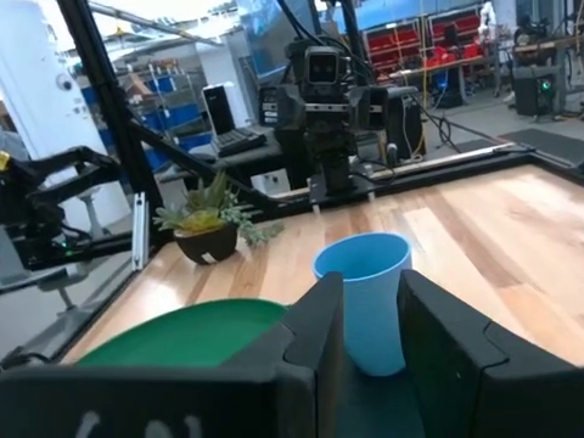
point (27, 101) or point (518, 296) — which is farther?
point (27, 101)

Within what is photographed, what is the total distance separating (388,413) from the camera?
0.296 m

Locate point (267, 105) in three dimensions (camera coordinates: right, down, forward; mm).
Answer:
(-35, -166, 582)

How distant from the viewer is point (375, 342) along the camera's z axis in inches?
11.80

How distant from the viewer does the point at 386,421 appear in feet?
0.954

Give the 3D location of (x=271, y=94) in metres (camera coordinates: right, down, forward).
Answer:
(-0.028, -0.182, 0.581)

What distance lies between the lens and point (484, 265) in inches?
16.51

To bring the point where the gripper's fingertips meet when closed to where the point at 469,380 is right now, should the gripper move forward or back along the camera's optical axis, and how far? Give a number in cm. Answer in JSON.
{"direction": "back", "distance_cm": 4.6}

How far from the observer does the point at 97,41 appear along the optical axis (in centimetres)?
64.6

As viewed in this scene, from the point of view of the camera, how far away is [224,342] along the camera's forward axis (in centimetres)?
41.5

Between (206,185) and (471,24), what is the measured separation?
4.408 metres

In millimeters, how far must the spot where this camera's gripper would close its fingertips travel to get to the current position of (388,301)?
189

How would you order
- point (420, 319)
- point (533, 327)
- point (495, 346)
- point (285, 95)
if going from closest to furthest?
point (495, 346)
point (420, 319)
point (533, 327)
point (285, 95)

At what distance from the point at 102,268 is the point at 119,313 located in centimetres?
28.8

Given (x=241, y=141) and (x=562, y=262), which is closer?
(x=562, y=262)

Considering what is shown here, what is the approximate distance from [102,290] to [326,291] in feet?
2.086

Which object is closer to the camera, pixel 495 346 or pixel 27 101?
pixel 495 346

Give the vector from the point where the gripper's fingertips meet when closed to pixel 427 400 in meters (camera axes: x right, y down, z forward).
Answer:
(0.007, 0.020, -0.027)

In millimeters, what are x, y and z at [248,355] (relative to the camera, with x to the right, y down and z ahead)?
(-7, 22, 63)

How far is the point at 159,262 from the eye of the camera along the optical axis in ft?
2.183

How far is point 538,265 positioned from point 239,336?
32.5 cm

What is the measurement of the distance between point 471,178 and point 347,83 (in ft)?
0.926

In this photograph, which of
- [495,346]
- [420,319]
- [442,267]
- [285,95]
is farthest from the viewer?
[285,95]

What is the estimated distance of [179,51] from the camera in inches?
156.10

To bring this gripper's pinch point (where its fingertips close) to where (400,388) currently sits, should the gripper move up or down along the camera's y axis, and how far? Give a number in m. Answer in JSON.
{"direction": "down", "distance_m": 0.119}

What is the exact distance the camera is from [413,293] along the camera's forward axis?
8.8 cm

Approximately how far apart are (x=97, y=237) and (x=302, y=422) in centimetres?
85.0
